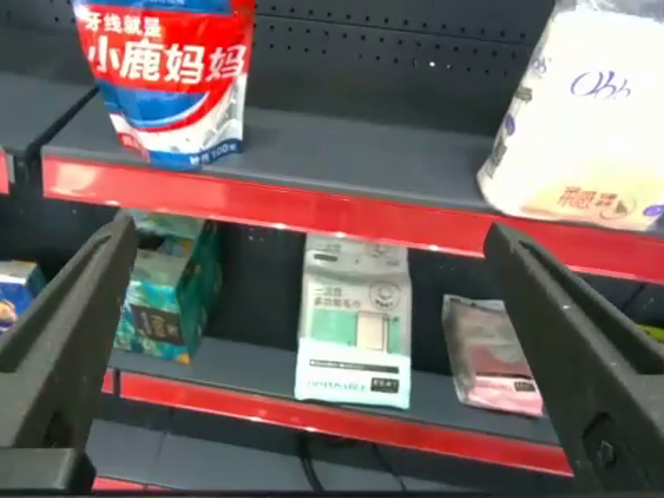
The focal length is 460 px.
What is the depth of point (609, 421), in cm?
8.3
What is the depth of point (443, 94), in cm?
55.7
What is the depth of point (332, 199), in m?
0.400
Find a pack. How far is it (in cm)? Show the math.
Position in the image: (165, 47)
Edge pixels: (97, 85), (245, 85)
Size in the image = 245 - 97 = 148 px
Real size: about 12.2 cm
Depth = focal length * real size / size in the image = 460 * 12.2 / 148 = 37.9 cm
